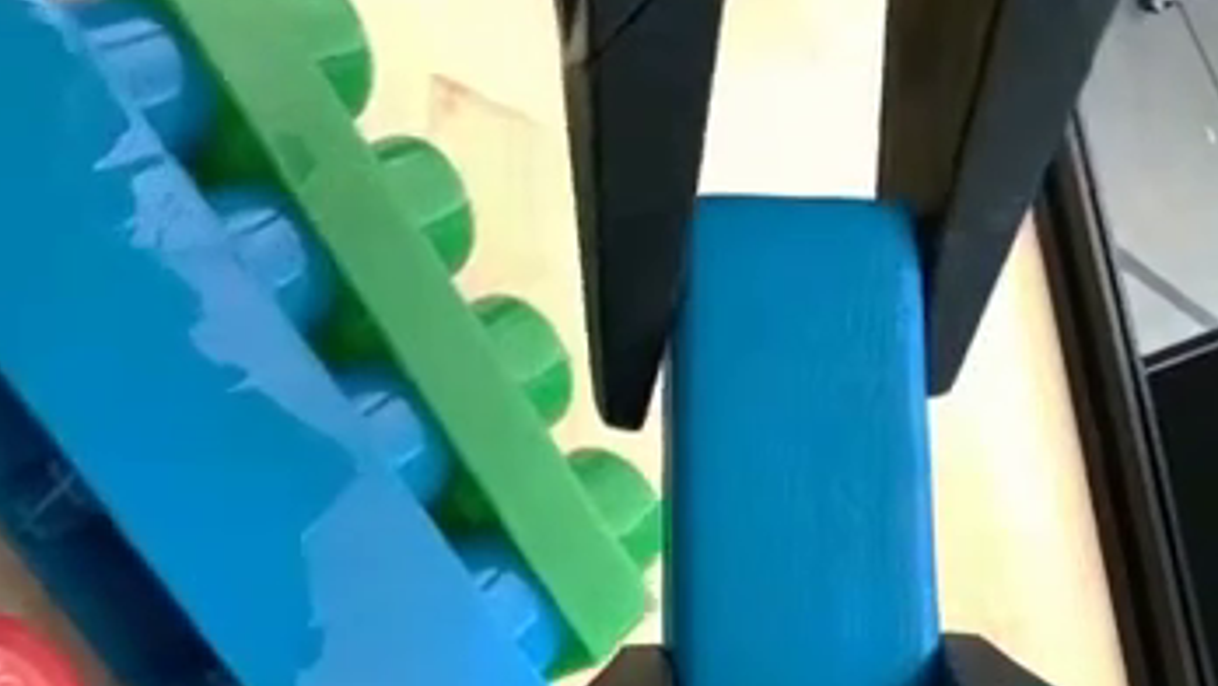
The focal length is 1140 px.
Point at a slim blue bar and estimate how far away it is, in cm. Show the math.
Location: (799, 568)
Edges: (671, 610), (933, 604)
Apparent size = √((933 − 671)² + (610 − 604)²) = 262 px
True size ≈ 2.3 cm
Depth = focal length × true size / apparent size = 1140 × 2.3 / 262 = 10.0 cm
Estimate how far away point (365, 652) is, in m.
0.15
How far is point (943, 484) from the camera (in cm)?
32.5
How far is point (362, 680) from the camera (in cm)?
15.0
